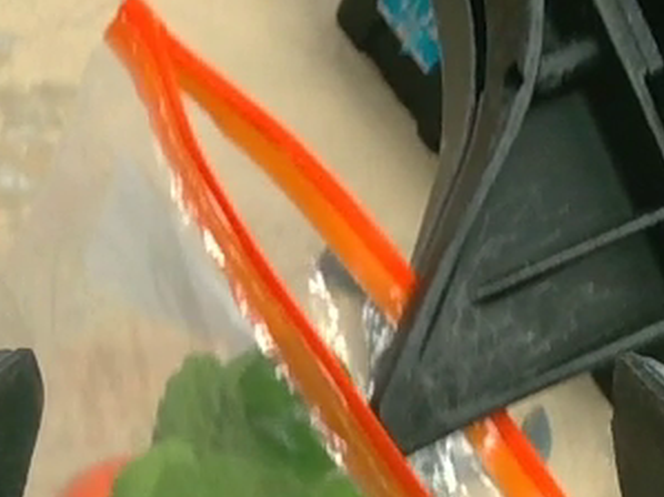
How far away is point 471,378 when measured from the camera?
7.79 inches

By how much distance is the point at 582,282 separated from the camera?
8.05 inches

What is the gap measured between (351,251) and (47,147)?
391mm

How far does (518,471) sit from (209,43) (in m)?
0.520

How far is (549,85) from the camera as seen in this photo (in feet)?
0.679

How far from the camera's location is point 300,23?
735mm

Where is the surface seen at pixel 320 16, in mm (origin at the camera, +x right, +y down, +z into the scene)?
(-8, -183, 751)

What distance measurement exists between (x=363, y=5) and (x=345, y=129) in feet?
0.327

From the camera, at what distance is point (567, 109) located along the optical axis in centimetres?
20.9

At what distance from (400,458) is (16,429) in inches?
3.04

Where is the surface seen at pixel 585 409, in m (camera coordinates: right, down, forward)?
(0.171, 0.108, 0.644)

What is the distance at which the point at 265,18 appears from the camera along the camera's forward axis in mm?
715

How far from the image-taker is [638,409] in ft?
0.431

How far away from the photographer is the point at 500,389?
19.8cm

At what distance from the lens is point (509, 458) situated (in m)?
0.204

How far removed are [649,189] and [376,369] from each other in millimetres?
71

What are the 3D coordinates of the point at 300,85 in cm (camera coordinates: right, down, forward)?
(-2.2, -11.9, 69.4)

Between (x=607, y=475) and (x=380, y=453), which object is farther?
(x=607, y=475)

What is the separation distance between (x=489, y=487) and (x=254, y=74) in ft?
1.663
